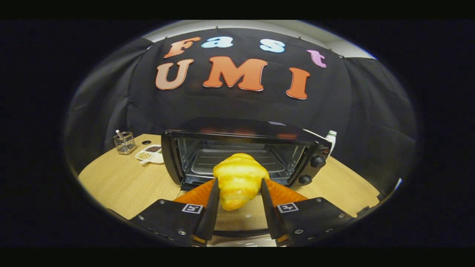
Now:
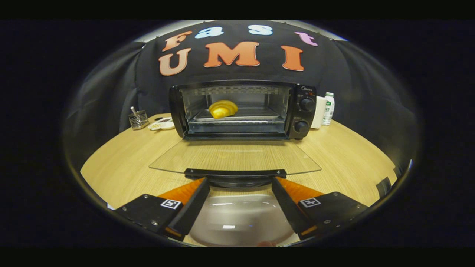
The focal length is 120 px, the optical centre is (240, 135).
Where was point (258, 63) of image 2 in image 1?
[262, 88]
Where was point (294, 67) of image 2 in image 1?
[297, 94]
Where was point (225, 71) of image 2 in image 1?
[224, 94]
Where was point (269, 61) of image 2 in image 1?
[274, 86]
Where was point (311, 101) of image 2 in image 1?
[323, 159]
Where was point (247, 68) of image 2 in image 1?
[249, 93]
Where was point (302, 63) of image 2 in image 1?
[306, 90]
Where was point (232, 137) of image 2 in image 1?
hidden
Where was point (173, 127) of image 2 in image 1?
[164, 160]
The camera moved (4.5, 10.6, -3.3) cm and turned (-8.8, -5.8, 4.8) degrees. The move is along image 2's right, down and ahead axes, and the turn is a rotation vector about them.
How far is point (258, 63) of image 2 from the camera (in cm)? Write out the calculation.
In image 1: (262, 88)
Lens distortion: too large to triangulate
Depth by eye ≈ 68.1 cm
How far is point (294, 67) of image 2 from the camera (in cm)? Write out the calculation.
In image 1: (297, 94)
Lens distortion: too large to triangulate
Depth by eye ≈ 66.4 cm
